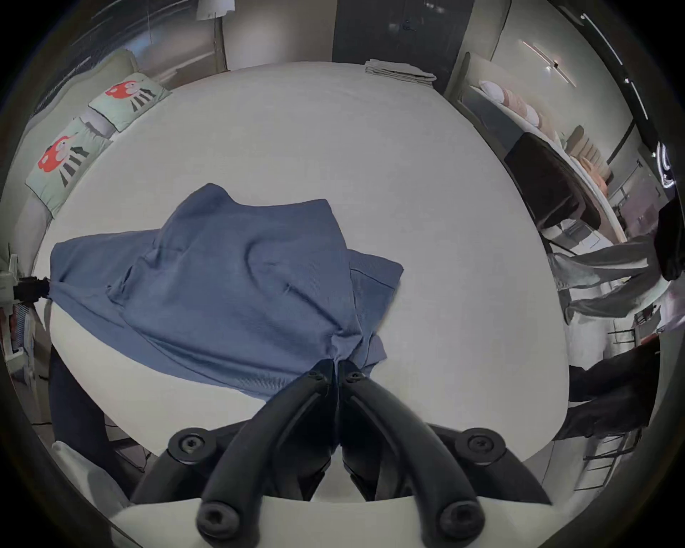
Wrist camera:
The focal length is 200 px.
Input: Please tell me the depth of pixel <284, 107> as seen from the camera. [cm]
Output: About 31.7 centimetres.
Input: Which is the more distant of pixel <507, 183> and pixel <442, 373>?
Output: Pixel <507, 183> sits farther back.
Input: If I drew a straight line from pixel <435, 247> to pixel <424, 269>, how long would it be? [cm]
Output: Approximately 3.4 centimetres.
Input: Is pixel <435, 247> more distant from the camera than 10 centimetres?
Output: yep
